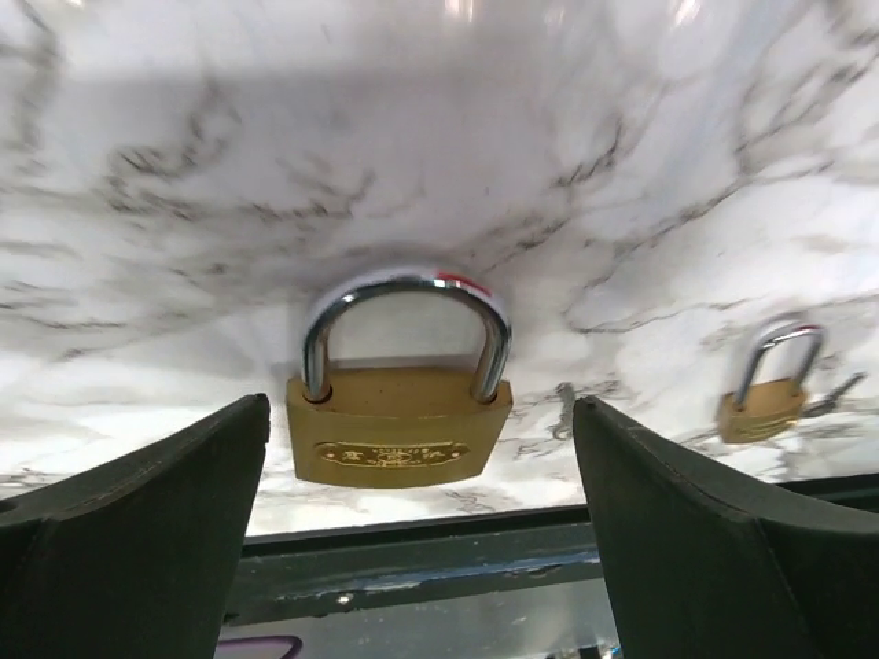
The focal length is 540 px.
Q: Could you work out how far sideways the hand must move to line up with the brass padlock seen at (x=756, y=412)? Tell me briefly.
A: My estimate is 12.7 cm to the right.
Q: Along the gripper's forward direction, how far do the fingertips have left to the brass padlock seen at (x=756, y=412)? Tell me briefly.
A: Still 2.8 cm.
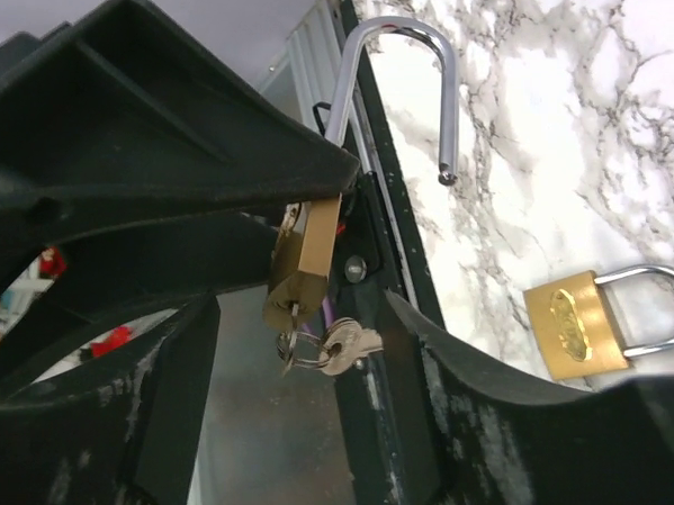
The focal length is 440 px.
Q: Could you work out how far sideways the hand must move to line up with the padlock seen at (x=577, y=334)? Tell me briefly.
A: My estimate is 18.3 cm to the right.
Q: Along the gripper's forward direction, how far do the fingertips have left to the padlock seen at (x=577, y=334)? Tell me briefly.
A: Still 6.1 cm.
